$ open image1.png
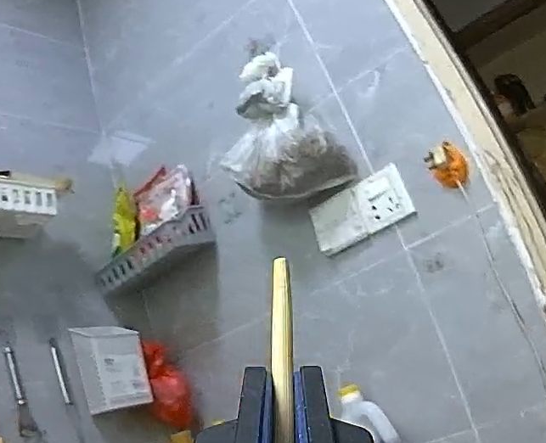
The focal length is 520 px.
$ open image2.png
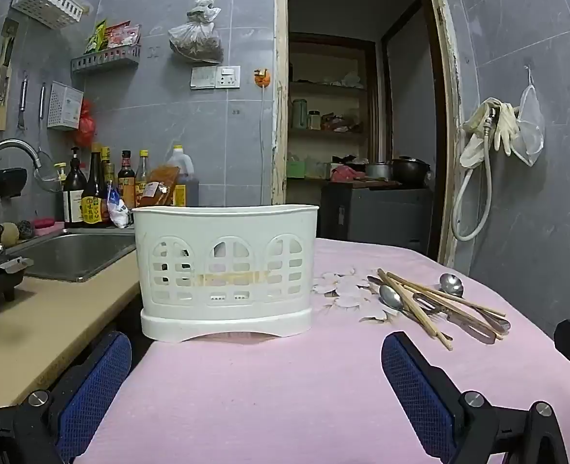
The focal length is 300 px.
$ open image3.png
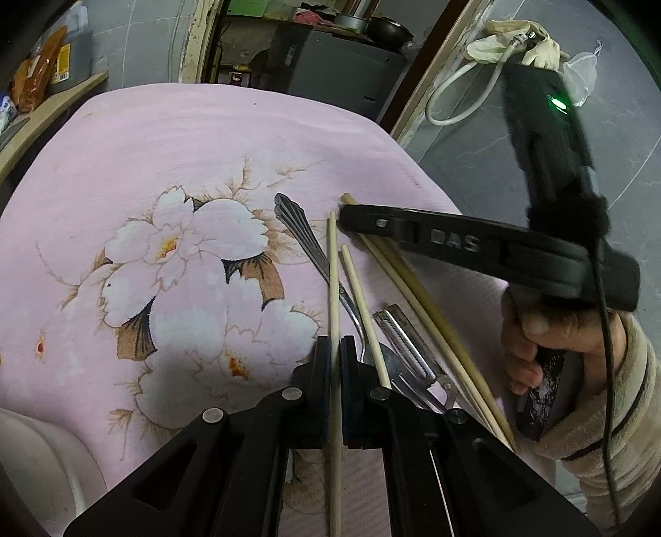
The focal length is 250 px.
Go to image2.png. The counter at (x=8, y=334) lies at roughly 197 millimetres from the camera.
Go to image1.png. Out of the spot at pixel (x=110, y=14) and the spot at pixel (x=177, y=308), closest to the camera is the spot at pixel (x=177, y=308).
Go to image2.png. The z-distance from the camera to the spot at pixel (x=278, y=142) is 986 millimetres.
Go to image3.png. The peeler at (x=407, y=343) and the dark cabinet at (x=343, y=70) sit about 1104 millimetres from each other.
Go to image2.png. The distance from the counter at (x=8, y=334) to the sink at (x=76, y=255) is 578 millimetres.
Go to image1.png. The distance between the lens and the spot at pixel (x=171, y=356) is 1050 millimetres.
